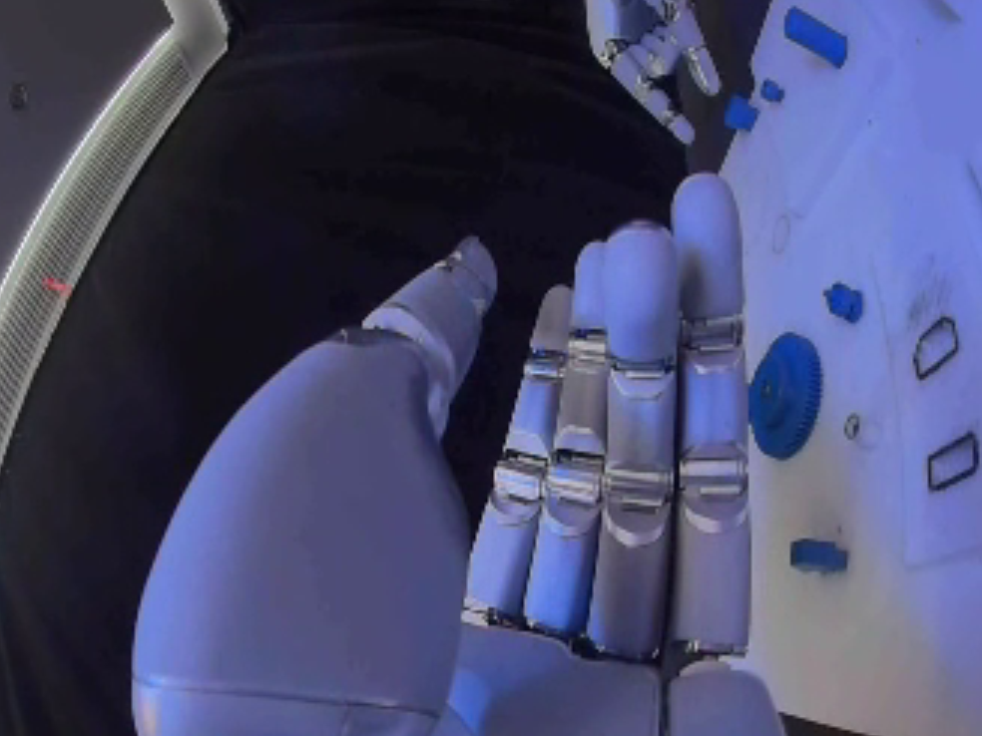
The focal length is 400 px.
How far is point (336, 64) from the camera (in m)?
1.038
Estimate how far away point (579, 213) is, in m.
0.746
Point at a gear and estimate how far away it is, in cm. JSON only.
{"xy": [788, 396], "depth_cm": 18.0}
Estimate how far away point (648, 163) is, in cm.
76.2
